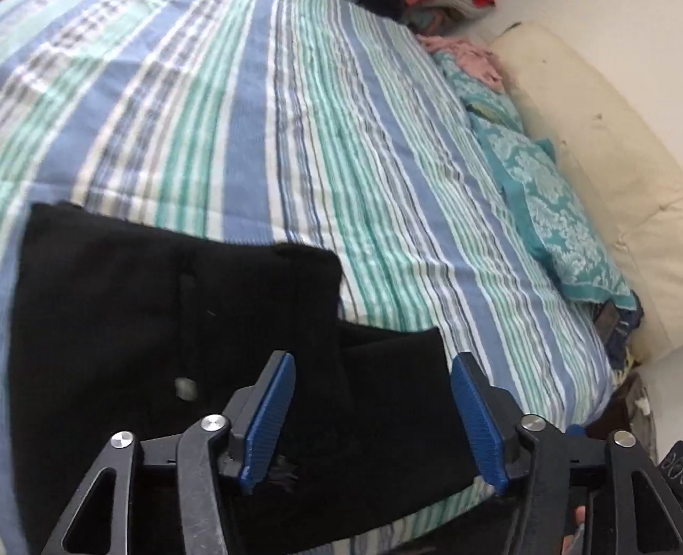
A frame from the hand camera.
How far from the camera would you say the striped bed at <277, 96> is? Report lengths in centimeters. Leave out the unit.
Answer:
46.9
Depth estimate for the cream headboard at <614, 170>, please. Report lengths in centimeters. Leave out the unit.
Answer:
81.0
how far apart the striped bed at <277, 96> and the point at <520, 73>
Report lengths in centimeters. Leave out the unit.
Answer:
130.2
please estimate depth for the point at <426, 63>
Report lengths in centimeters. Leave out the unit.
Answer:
107.8
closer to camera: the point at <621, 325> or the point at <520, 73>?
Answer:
point at <621, 325>
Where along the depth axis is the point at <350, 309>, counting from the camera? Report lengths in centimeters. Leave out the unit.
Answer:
32.9
